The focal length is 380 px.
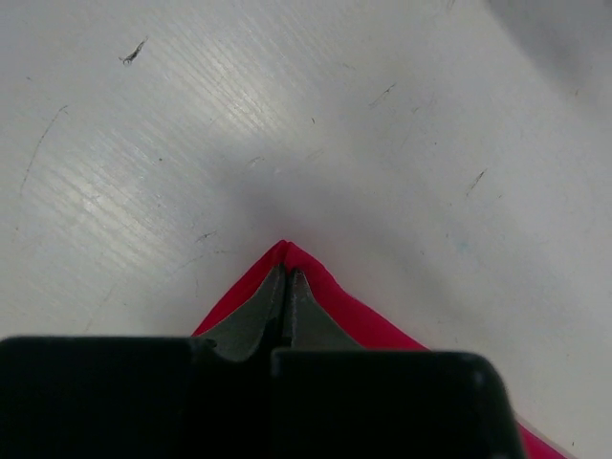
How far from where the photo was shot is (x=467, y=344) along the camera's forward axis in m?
0.206

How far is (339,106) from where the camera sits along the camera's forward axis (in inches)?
6.60

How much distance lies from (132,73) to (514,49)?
0.174m

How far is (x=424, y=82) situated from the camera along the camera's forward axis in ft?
0.567

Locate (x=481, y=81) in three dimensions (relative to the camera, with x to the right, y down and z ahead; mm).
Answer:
(85, -72, 178)

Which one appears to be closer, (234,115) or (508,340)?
(234,115)

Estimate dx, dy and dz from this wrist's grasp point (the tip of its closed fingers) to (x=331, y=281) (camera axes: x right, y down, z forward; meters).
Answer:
(0.019, 0.006, 0.028)

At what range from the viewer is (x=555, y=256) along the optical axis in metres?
0.206

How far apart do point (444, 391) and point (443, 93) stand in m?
0.173

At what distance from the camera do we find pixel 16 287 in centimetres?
15.7

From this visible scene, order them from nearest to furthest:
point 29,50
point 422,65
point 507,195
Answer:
point 29,50 → point 422,65 → point 507,195

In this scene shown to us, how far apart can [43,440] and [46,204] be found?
0.154 m

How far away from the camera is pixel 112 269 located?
0.535 ft

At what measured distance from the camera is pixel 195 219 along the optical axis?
0.543ft

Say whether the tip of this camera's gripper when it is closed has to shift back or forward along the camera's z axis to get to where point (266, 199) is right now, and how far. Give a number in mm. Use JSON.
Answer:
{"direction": "forward", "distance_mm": 20}

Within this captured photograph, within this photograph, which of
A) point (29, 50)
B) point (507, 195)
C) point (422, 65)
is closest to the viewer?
point (29, 50)

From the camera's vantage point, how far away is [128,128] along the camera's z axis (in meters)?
0.153

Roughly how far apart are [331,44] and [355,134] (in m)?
0.040

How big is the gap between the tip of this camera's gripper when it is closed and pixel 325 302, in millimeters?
22

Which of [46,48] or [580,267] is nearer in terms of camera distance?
[46,48]

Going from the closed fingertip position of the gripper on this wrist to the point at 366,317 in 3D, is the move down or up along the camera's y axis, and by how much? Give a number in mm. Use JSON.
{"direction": "down", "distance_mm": 24}

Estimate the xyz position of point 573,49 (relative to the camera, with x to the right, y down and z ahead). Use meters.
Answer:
(0.133, -0.090, 0.183)

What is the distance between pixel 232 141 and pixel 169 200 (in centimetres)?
3.8

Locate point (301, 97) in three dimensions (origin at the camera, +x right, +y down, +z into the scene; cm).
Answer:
(-0.1, -5.9, 16.4)

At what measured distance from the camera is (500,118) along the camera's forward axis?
183 mm

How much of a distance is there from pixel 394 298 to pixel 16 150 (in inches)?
7.07
